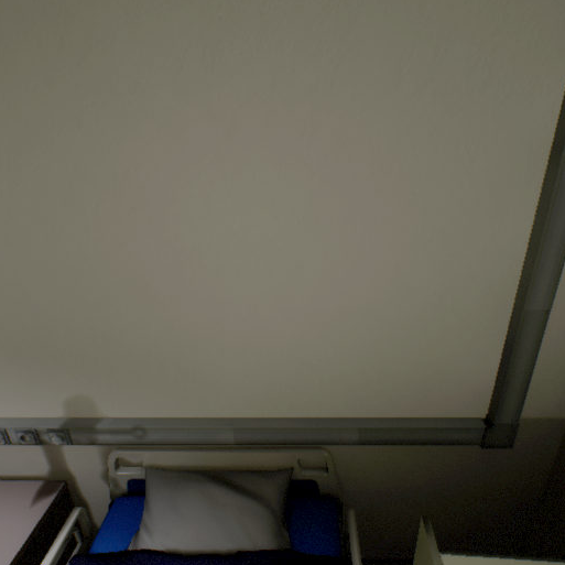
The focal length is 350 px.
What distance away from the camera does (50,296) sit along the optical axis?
1.29m

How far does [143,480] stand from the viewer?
1.57 metres

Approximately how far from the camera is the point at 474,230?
1.12m

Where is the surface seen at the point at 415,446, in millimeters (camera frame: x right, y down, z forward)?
(567, 694, 1482)

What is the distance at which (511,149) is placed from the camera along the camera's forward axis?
102 cm

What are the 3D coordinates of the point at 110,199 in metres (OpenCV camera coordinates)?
(-0.55, -0.26, 1.14)

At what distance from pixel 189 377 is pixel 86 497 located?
888 mm

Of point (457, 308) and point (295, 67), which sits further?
point (457, 308)

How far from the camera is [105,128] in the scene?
1.06 meters

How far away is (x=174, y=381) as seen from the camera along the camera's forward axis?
1408 mm

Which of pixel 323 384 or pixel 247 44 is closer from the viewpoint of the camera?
pixel 247 44

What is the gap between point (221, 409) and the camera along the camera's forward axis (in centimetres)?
145

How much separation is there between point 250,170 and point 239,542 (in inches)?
50.4

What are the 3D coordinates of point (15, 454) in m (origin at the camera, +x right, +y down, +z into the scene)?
(-1.17, 0.75, 1.60)

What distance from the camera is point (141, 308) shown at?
129 centimetres

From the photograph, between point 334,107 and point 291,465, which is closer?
point 334,107

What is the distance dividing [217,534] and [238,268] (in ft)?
3.14

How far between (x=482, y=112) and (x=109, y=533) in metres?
1.99

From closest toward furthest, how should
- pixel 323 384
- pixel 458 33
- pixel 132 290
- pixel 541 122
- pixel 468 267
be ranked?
pixel 458 33 → pixel 541 122 → pixel 468 267 → pixel 132 290 → pixel 323 384

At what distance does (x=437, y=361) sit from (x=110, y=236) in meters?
1.25

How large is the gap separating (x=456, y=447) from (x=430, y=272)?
0.82m

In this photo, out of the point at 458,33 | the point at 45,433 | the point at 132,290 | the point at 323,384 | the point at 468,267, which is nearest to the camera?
the point at 458,33

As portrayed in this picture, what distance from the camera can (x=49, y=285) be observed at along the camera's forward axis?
4.17 ft
